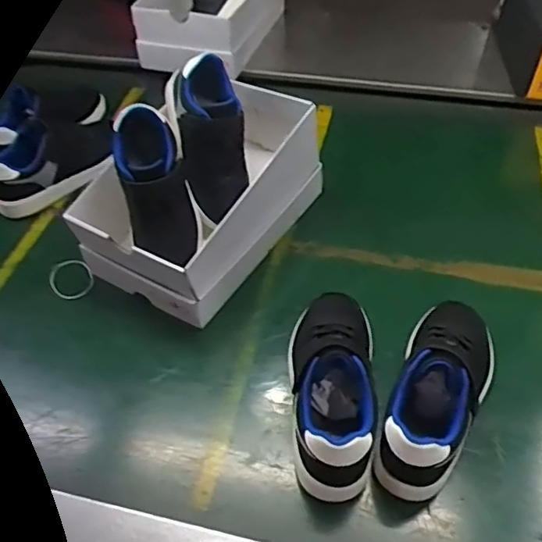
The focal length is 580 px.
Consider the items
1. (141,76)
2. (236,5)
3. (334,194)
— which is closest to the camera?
(334,194)

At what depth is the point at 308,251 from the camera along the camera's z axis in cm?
76.3

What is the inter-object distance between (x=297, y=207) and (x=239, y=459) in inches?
13.64

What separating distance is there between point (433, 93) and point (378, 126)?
110 mm

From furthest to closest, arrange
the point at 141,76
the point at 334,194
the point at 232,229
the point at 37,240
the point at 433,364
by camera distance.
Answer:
the point at 141,76 > the point at 334,194 > the point at 37,240 > the point at 232,229 > the point at 433,364

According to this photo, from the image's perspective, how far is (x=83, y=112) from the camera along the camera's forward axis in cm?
90.0

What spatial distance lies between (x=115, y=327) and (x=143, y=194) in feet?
0.56

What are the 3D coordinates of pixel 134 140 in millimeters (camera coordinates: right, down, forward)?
(-153, -146, 649)

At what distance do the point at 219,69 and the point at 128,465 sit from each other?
0.45 m

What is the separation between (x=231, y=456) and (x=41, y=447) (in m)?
0.19

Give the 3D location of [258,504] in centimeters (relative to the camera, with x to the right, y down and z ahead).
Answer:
(-1.1, 21.7, 53.8)

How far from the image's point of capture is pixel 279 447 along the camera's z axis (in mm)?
571

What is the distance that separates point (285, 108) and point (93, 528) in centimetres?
52.8

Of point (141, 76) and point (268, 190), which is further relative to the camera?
point (141, 76)

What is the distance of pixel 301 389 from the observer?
529mm

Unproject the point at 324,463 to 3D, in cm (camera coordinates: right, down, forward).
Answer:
(4.5, 16.4, 49.2)

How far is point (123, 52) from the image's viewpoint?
3.473 feet

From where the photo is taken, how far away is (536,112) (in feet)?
3.02

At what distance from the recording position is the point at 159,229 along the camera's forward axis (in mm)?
617

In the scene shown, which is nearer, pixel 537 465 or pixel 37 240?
pixel 537 465

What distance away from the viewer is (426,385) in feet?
1.77

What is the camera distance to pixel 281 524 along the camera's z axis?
0.53 meters

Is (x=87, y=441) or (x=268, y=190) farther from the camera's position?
(x=268, y=190)
